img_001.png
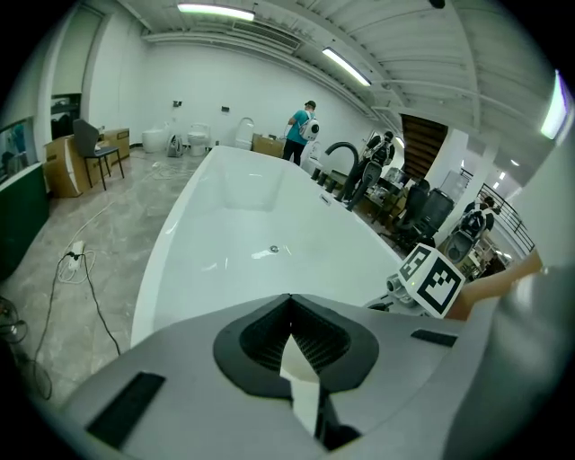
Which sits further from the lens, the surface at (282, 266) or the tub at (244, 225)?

The tub at (244, 225).

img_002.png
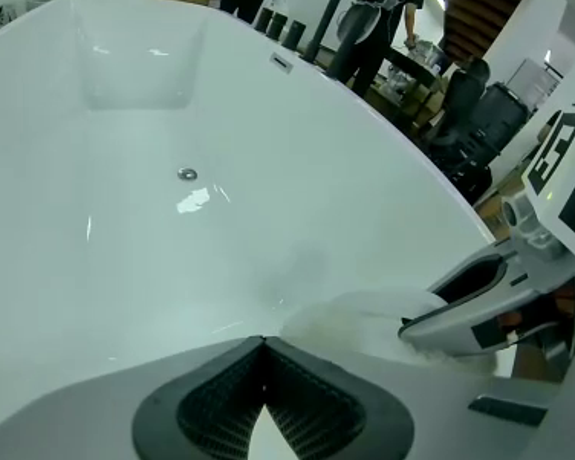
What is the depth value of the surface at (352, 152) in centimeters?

About 45.2 centimeters.

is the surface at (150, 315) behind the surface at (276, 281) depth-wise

Nope.

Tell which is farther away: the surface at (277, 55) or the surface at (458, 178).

The surface at (458, 178).

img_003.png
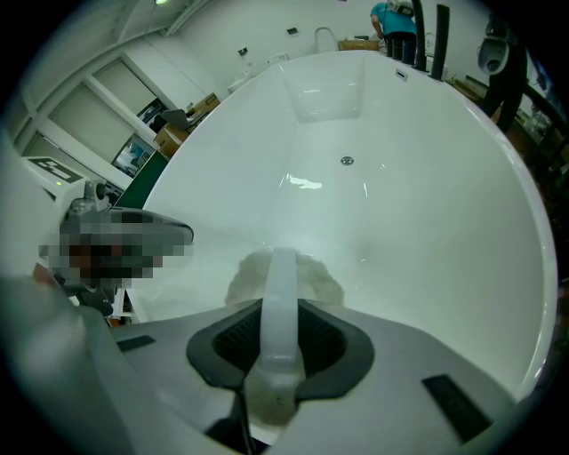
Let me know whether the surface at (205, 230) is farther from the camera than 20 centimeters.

Yep.

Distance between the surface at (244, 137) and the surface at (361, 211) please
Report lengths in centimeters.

About 58.2 centimeters.

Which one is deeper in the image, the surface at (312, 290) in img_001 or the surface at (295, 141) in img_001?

The surface at (295, 141) in img_001.

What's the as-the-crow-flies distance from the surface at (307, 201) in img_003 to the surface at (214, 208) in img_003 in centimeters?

About 39.0 centimeters.

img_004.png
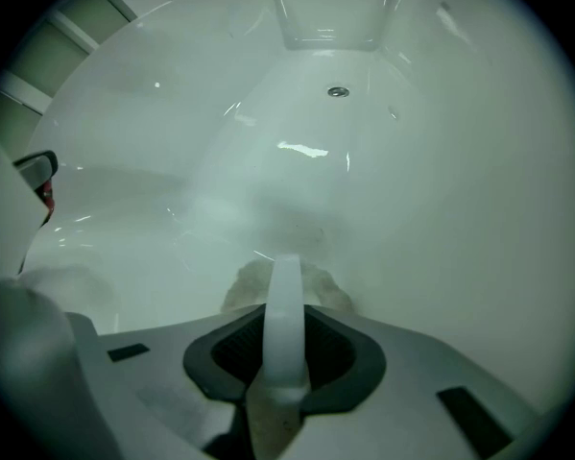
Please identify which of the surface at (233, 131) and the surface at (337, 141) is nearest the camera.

The surface at (337, 141).

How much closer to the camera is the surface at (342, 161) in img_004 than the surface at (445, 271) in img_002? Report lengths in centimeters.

6.9 centimeters.

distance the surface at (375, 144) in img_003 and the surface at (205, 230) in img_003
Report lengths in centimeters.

About 91.0 centimeters.

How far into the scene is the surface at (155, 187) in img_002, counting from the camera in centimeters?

About 63.2 centimeters.

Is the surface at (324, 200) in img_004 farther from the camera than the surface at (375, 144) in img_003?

Nope.

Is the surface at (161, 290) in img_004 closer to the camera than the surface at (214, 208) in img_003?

Yep.

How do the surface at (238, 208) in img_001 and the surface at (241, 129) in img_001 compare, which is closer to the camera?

The surface at (238, 208) in img_001.

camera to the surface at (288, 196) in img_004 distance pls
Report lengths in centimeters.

About 29.5 centimeters.

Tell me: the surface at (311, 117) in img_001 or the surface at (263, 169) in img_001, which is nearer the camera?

The surface at (263, 169) in img_001.

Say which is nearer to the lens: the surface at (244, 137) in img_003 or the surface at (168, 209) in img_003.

The surface at (168, 209) in img_003.

